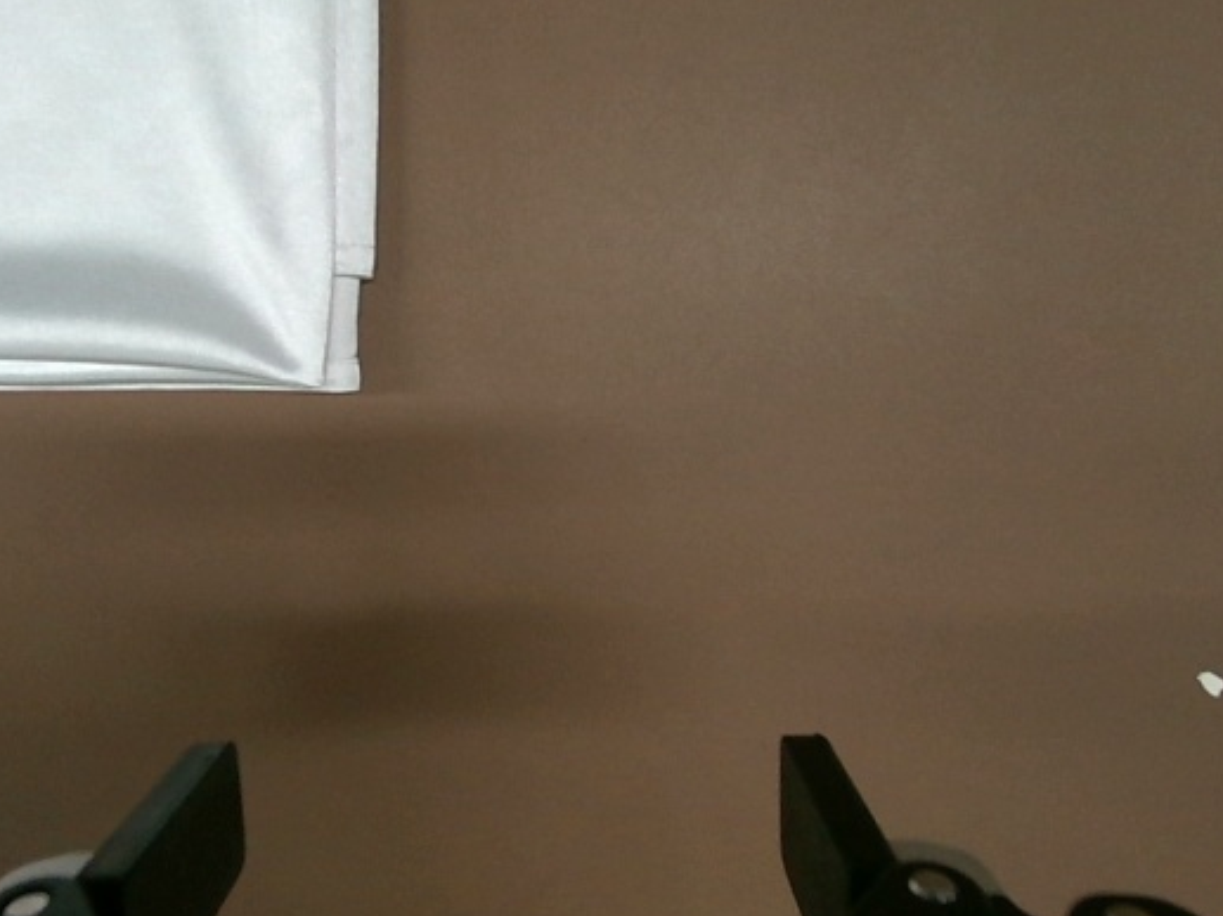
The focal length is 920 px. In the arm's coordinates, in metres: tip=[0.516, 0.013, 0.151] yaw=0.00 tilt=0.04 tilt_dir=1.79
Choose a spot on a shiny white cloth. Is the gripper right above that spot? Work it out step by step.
Shiny white cloth: pixel (98, 57)
Where the gripper would land: (541, 555)
Offset right in the picture ≈ -0.142 m
Offset up in the picture ≈ 0.169 m
Picture right, in the arm's axes = (cos(yaw), sin(yaw)) = (cos(0.00), sin(0.00)) = (1.000, 0.000)
Picture up, in the arm's axes = (-sin(yaw), cos(yaw)) = (0.000, 1.000)
Move = offset right · picture right + offset up · picture up = -0.142 · (1.000, 0.000) + 0.169 · (0.000, 1.000) = (-0.142, 0.169) m
Goal = tip + move = (0.516, 0.013) + (-0.142, 0.169) = (0.374, 0.182) m
Distance to move = √((-0.142)² + 0.169²) = 0.221 m
Lined up (within 0.02 m)? 0.221 ≥ 0.02, so no
